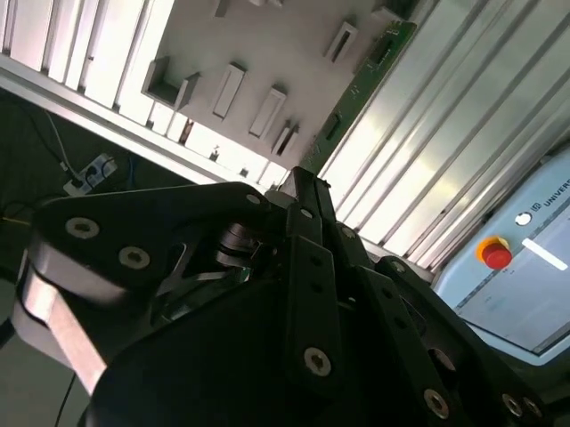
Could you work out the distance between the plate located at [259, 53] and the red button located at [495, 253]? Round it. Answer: Approx. 34 cm
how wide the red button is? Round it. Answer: Approx. 4 cm
